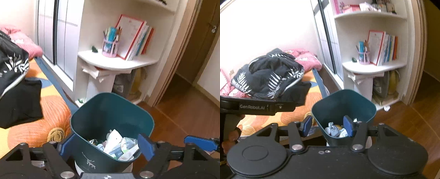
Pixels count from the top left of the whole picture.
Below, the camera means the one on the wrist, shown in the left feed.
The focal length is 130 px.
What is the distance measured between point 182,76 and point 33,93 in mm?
2039

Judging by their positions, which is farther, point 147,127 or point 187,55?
point 187,55

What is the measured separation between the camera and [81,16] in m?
0.656

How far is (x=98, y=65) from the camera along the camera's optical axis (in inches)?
28.30

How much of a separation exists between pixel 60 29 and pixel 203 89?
197.1 centimetres

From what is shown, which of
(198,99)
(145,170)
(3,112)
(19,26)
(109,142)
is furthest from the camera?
(198,99)

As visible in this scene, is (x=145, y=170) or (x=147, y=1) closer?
(x=145, y=170)

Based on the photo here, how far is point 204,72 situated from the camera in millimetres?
1609

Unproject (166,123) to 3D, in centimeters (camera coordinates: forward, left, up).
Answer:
(104.6, -48.0, -28.1)

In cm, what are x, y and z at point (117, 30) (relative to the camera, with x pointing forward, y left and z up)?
(70.4, -4.4, 33.2)

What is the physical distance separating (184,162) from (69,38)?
102.1 cm

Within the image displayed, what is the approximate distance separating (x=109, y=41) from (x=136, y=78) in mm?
417

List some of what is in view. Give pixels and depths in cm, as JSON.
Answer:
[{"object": "dark teal trash bin", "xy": [114, 112], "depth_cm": 52.3}, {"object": "doorway", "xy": [199, 54], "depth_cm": 161.2}, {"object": "white corner shelf", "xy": [118, 61], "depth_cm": 78.1}, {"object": "orange patterned cover", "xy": [24, 130], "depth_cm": 35.1}]

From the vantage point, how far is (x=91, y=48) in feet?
2.722

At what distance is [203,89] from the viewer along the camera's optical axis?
1.649 m

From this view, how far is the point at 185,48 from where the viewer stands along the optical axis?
87.5 cm

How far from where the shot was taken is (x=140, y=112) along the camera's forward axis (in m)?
0.458

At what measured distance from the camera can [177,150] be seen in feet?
0.275
